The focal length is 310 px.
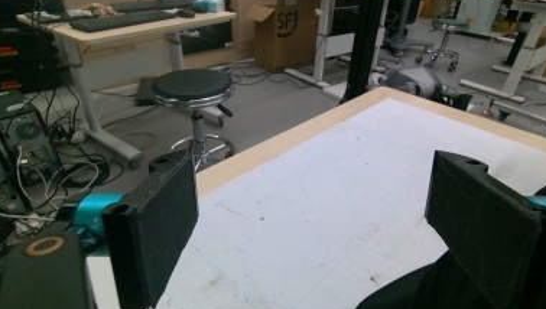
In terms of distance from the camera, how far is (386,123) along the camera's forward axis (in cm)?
65.6

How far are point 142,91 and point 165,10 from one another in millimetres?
775

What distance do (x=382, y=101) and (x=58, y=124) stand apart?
178.8 cm

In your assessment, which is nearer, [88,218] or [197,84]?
[88,218]

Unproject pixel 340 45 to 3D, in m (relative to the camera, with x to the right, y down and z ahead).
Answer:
(0.535, -0.869, 2.474)

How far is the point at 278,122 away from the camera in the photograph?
6.557 ft

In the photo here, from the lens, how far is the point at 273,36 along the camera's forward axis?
263.8cm

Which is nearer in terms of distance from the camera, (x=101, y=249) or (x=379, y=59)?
(x=101, y=249)

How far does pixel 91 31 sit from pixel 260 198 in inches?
45.68

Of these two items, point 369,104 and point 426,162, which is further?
point 369,104

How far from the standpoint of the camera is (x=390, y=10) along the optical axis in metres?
3.52

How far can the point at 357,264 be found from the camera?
1.191 ft

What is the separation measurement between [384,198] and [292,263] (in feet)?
0.60

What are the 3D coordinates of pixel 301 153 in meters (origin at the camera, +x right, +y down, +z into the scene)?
(0.050, -0.001, 0.549)

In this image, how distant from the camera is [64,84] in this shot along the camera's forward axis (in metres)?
2.38

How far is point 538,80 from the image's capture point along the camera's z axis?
282.8 cm

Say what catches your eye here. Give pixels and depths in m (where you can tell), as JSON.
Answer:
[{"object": "cardboard box", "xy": [285, 25], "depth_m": 2.635}, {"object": "hat", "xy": [409, 301]}]

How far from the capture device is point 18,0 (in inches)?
85.49
